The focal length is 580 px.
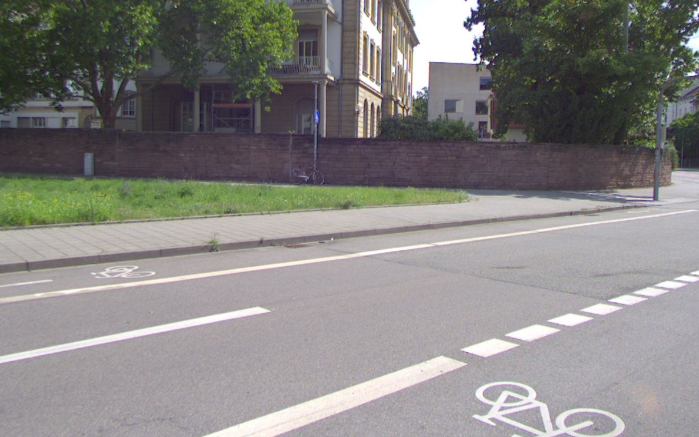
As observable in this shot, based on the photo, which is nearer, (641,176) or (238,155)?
(238,155)

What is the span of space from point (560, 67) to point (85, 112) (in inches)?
2252

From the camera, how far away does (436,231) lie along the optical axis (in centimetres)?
1334

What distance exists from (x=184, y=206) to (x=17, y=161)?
2227cm

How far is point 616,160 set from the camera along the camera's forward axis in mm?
32344

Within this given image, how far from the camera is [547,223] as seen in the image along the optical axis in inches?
607

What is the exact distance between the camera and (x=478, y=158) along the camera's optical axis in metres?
28.4

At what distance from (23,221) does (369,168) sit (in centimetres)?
1858

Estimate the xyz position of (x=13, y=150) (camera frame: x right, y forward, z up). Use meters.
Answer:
(-18.40, 30.67, 3.53)

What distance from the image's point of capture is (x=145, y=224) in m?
11.7

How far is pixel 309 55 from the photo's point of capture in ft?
121

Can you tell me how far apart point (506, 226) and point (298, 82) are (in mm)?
27867

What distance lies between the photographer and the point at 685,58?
101ft

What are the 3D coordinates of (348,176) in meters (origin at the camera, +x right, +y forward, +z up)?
(-0.05, 27.56, 1.90)

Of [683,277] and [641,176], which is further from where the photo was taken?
[641,176]

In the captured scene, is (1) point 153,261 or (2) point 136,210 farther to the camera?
(2) point 136,210

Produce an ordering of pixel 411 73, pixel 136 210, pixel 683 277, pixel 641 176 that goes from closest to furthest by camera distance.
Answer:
pixel 683 277 → pixel 136 210 → pixel 641 176 → pixel 411 73

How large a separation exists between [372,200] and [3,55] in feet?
64.9

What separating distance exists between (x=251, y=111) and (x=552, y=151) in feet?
68.2

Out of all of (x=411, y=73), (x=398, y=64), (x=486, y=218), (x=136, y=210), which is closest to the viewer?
(x=136, y=210)

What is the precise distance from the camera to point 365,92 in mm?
41626

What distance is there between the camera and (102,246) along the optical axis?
9.15 m

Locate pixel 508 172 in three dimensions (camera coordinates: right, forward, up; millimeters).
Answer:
(7763, 29056, 2192)
